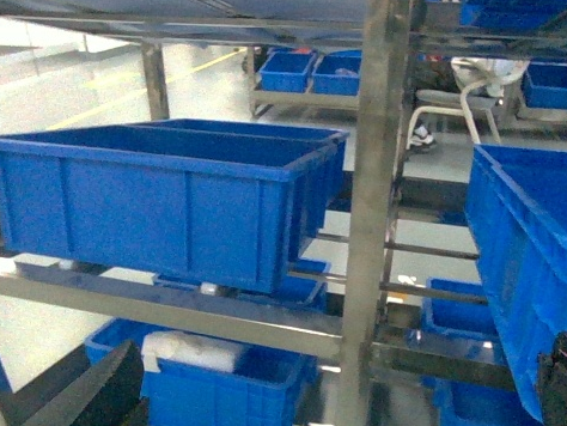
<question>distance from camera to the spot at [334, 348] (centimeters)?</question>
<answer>roughly 57.6 cm</answer>
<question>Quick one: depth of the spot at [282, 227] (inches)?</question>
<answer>roughly 24.7 in</answer>
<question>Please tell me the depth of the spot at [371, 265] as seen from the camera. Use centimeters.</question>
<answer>roughly 51.1 cm</answer>
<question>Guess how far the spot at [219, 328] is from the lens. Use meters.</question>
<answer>roughly 0.613 m</answer>
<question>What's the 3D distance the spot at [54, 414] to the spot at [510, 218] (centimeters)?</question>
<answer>roughly 61.9 cm</answer>
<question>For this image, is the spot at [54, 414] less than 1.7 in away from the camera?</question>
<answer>no</answer>
